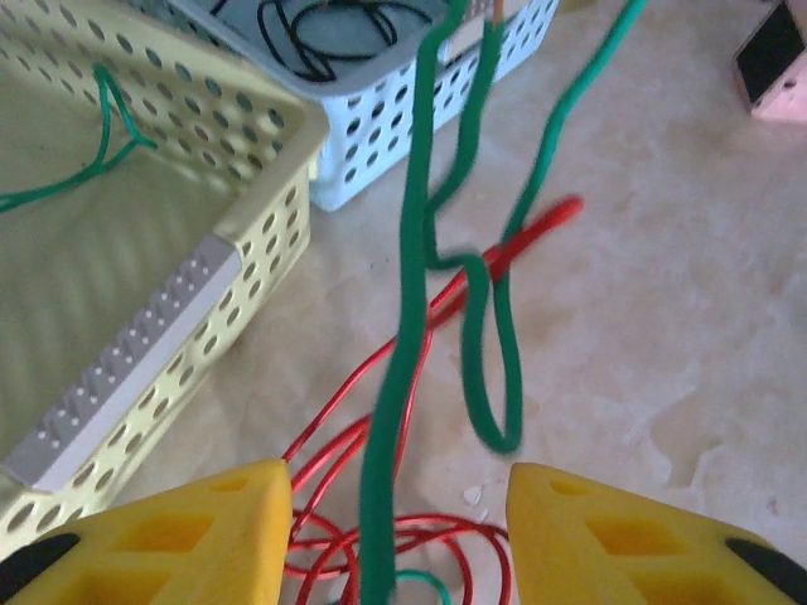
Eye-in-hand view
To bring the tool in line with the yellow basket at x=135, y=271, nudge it left.
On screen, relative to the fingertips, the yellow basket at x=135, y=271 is higher.
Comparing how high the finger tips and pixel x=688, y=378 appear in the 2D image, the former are lower.
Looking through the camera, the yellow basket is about 9.0 inches away.
